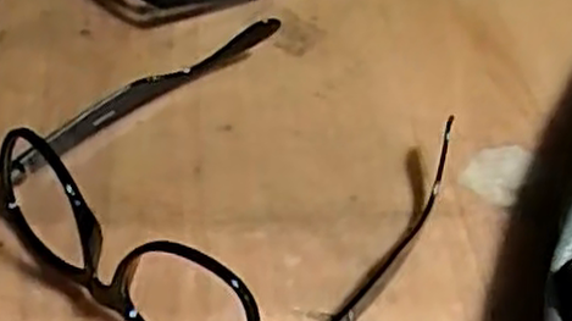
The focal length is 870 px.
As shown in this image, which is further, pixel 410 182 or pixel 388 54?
pixel 388 54

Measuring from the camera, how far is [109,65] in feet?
1.406

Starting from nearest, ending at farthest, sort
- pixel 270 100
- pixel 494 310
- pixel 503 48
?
pixel 494 310 < pixel 270 100 < pixel 503 48

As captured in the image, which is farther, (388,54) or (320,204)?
(388,54)

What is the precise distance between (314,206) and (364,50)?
109 millimetres

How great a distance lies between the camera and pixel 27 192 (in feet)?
1.208

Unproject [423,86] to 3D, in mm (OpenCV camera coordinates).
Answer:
(68, -37, 426)

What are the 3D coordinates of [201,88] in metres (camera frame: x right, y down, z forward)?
(-0.040, -0.035, 0.423)

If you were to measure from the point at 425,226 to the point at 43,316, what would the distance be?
6.07 inches

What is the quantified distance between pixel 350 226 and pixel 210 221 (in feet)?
0.191

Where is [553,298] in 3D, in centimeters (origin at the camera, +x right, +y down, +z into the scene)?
(9.3, 4.8, 29.9)

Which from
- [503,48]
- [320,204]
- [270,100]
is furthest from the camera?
[503,48]

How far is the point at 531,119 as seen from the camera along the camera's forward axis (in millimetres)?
415

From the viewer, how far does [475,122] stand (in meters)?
0.407

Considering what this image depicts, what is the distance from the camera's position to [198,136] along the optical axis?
39.8cm

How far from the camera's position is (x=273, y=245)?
0.352m

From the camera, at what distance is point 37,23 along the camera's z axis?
0.447 meters

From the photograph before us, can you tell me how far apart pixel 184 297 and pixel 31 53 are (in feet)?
0.546

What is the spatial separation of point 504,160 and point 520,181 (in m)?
0.013

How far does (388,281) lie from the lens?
34.2cm

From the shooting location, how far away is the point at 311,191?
1.216ft

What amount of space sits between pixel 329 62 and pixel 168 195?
0.116 metres
